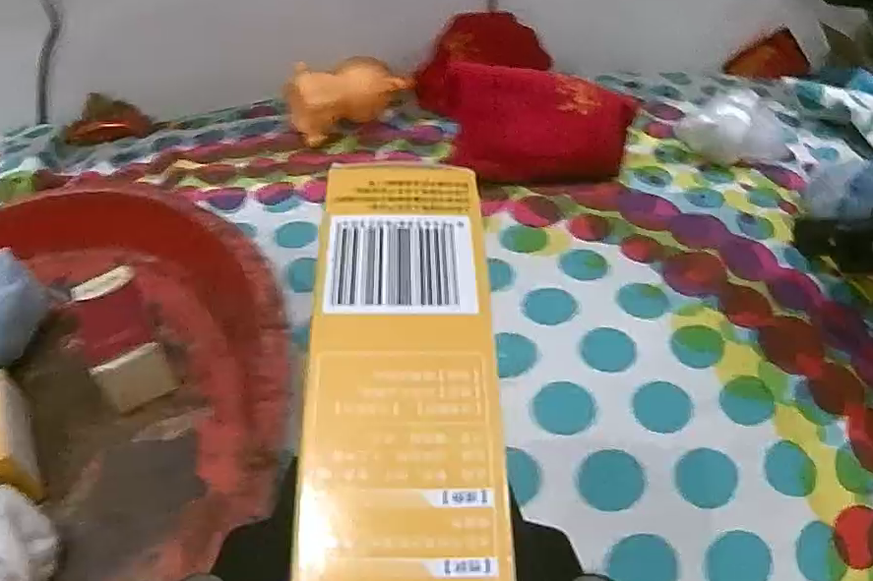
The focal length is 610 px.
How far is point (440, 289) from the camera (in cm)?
10.1
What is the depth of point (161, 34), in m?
0.414
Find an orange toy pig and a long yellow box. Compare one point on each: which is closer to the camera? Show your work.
Orange toy pig: pixel (357, 89), depth ≈ 37.4 cm
Long yellow box: pixel (402, 506), depth ≈ 8.3 cm
Compare the depths: 8.3 < 37.4
Answer: long yellow box
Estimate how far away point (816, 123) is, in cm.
37.5
